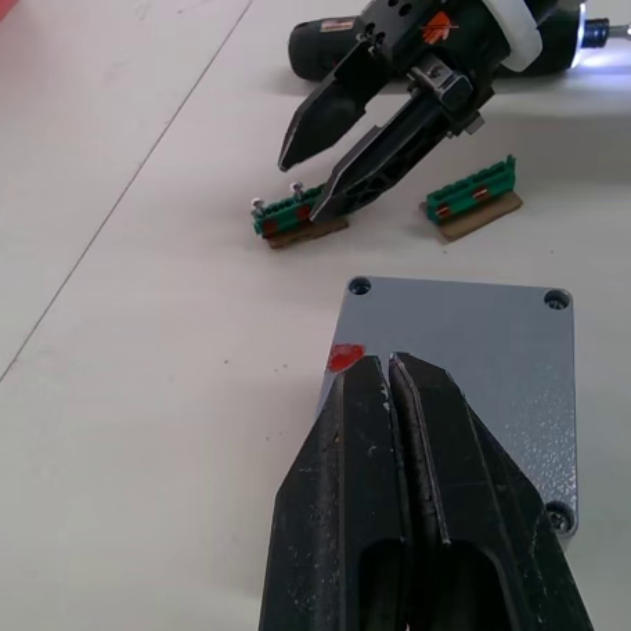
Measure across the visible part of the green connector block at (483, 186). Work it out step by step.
Real span ≈ 4.9 cm
Edge pixels: (426, 213), (515, 171)
Span in pixels = sqrt((515 - 426)^2 + (213 - 171)^2) = 98 px
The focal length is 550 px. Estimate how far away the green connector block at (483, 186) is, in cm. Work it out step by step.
Distance from the camera = focal length * real span / span in pixels = 550 * 4.9 / 98 = 27.5 cm
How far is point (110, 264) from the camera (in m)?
0.293
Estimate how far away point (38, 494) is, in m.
0.222
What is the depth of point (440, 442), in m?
0.068
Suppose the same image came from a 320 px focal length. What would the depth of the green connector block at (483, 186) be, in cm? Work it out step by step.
Distance from the camera = focal length * real span / span in pixels = 320 * 4.9 / 98 = 16.0 cm
